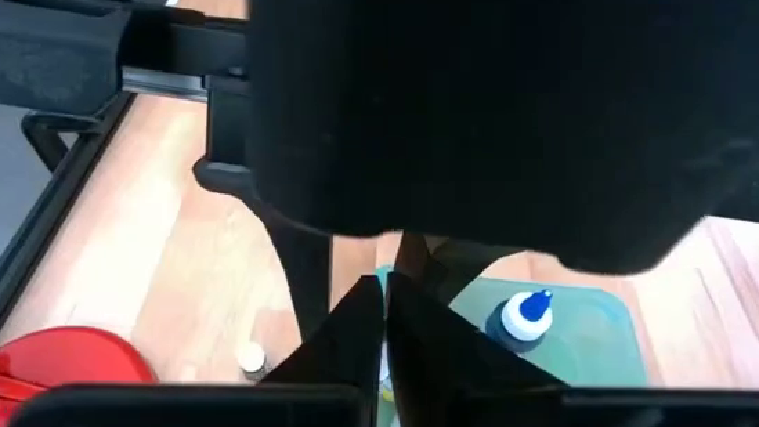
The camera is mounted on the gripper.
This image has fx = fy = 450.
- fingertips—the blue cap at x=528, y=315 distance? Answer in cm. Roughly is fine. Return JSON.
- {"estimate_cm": 20}
